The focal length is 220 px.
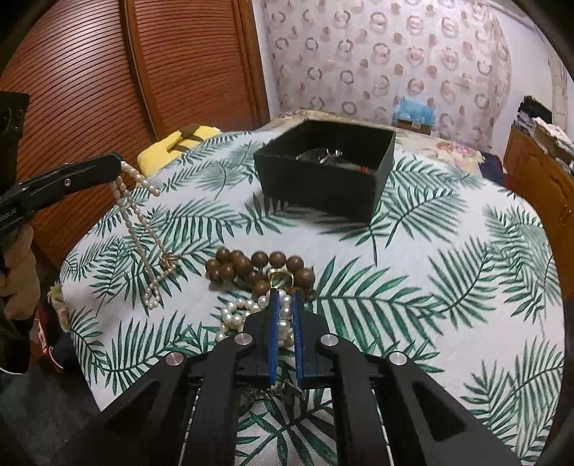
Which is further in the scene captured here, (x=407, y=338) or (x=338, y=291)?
(x=338, y=291)

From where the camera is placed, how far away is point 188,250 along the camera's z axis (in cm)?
21.3

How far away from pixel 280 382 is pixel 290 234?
131mm

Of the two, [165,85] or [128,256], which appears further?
[165,85]

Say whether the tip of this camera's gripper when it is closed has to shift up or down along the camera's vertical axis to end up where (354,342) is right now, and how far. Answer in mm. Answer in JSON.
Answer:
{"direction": "down", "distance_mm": 30}

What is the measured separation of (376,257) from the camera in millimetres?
176

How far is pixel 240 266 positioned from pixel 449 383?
176mm

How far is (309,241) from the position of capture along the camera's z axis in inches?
7.82

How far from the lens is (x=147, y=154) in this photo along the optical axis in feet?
1.847

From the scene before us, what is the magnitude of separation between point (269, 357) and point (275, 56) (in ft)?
8.115

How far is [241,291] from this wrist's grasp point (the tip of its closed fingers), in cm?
5.7

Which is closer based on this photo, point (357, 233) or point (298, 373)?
point (298, 373)

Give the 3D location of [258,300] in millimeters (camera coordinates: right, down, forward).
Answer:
(-20, 42, 155)

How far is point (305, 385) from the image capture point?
0.220 feet

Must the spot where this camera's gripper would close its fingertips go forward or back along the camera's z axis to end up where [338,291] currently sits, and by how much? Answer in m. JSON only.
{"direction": "forward", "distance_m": 0.031}

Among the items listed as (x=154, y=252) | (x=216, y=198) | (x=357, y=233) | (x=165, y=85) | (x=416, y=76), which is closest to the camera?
(x=357, y=233)

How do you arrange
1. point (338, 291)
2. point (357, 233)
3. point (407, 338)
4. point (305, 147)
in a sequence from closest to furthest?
point (407, 338)
point (338, 291)
point (357, 233)
point (305, 147)

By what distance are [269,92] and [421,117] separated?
5.055 feet

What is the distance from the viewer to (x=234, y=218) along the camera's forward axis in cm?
23.6

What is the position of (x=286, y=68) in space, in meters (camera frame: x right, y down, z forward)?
(0.005, -1.732, 1.703)

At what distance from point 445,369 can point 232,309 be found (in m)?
0.159

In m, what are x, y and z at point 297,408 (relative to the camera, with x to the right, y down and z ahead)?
(0.007, 0.102, 0.107)

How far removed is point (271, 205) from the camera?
0.243m

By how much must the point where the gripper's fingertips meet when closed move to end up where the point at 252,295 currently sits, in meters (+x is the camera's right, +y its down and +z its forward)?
(-0.027, 0.005, 0.036)

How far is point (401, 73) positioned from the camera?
1.279 meters

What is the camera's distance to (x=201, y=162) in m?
0.365

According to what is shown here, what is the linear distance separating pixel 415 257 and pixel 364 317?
0.074 meters
